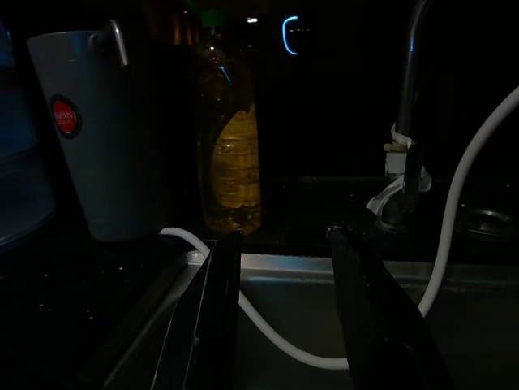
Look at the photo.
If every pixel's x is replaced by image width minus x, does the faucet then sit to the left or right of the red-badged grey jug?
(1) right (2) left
2
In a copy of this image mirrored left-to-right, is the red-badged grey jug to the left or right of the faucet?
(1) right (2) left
1
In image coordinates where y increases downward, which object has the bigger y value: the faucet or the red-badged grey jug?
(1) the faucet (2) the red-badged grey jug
1
